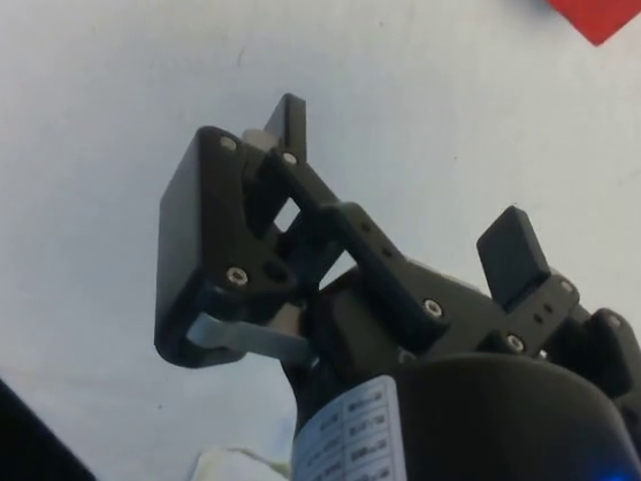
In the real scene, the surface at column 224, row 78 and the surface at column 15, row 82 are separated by 4.9 inches, point to point.
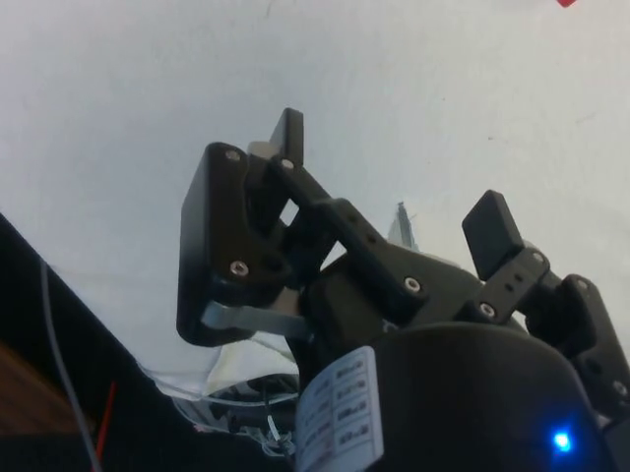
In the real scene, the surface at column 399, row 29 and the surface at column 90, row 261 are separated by 16.0 inches, point to point.
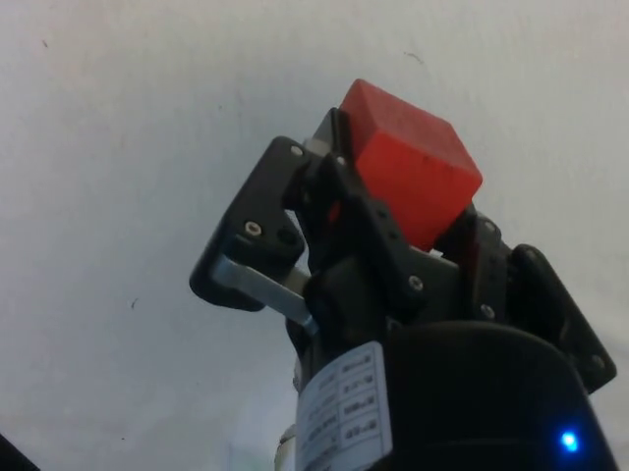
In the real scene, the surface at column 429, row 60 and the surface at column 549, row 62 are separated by 3.5 inches, point to point.
